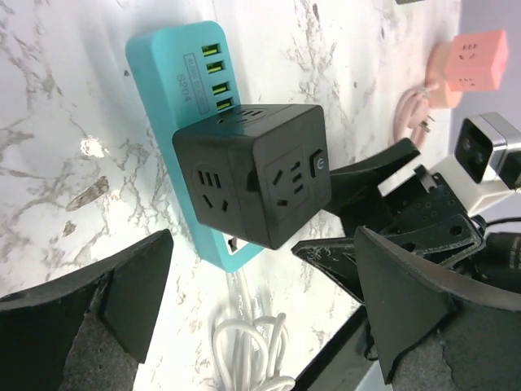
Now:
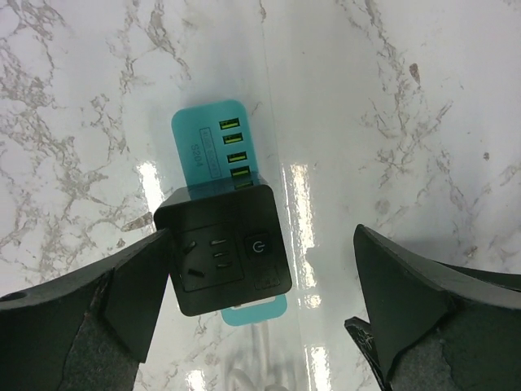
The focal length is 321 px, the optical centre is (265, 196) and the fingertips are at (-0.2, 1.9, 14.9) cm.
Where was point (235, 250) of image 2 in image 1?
[304, 171]
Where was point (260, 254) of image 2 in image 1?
[322, 170]
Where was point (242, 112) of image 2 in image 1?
[223, 37]
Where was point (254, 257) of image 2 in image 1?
[319, 174]
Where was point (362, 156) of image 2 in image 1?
[290, 89]
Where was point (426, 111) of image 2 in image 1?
[324, 47]
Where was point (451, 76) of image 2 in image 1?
[335, 18]
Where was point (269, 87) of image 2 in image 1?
[216, 14]
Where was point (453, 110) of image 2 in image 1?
[338, 47]
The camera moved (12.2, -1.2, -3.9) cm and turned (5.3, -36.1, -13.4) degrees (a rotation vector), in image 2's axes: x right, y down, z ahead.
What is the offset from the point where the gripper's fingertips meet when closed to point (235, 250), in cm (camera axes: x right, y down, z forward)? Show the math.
Match in image 1: (304, 171)
Lens distortion: small
Corrected for the turn = (304, 171) rotated by (-5.3, 36.1, 13.4) degrees = (565, 241)
Disparity in x = 565 - 235 = 330 px
Pixels from centre = 565 - 265 = 300 px
Depth = (focal length * move right - pixels from centre * move ahead) / disparity = (321 * 12.2 - 300 * (-3.9)) / 330 = (3916.2 - (-1170)) / 330 = 5086.2 / 330 = 15.4 cm
Right of the camera = (x - centre x) * depth / focal length = (235 - 265) * 15.4 / 321 = -1.4 cm
Down from the camera = (y - centre y) * depth / focal length = (250 - 196) * 15.4 / 321 = 2.6 cm
Offset = (right, down, depth) - fingertips = (-1.4, 2.6, 15.4) - (-0.2, 1.9, 14.9) = (-1.2, 0.7, 0.5) cm
Between the fingers? yes
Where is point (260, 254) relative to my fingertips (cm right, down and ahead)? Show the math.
Match in image 1: (322, 170)
Lens distortion: small
Corrected for the turn = (322, 170) rotated by (-5.3, 36.1, 13.4) degrees = (600, 247)
Disparity in x = 600 - 260 = 340 px
Pixels from centre = 600 - 265 = 335 px
Depth = (focal length * move right - pixels from centre * move ahead) / disparity = (321 * 12.2 - 335 * (-3.9)) / 340 = (3916.2 - (-1306.5)) / 340 = 5222.7 / 340 = 15.4 cm
Right of the camera = (x - centre x) * depth / focal length = (260 - 265) * 15.4 / 321 = -0.2 cm
Down from the camera = (y - centre y) * depth / focal length = (254 - 196) * 15.4 / 321 = 2.8 cm
Offset = (right, down, depth) - fingertips = (-0.2, 2.8, 15.4) - (-0.2, 1.9, 14.9) = (0.0, 0.9, 0.5) cm
Between the fingers? yes
